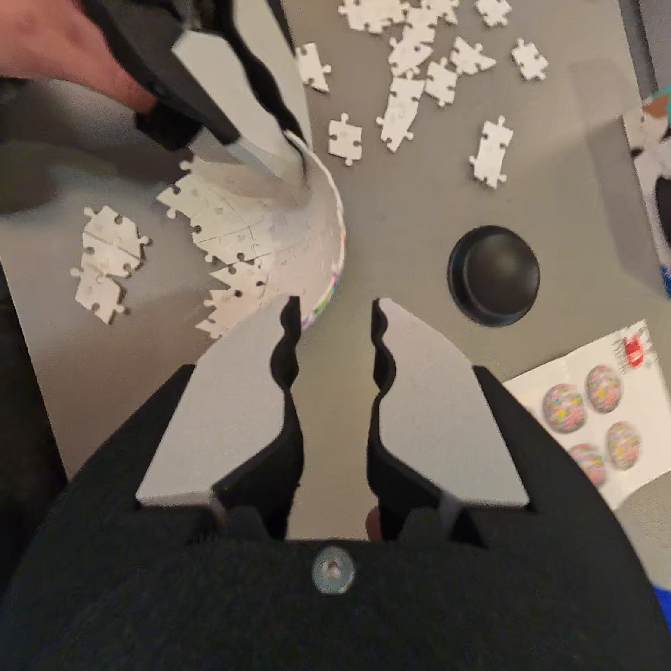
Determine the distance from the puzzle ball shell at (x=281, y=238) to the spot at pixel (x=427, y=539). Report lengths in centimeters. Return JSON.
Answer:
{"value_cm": 23.4}
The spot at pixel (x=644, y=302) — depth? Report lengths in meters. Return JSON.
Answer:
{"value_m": 0.343}
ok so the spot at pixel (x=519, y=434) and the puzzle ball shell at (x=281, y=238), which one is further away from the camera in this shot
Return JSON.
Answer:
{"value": "puzzle ball shell at (x=281, y=238)"}
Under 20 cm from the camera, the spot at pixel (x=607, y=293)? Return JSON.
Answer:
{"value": false}
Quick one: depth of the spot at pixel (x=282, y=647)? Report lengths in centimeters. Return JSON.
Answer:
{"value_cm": 4.3}
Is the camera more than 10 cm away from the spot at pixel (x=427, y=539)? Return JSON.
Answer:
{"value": false}
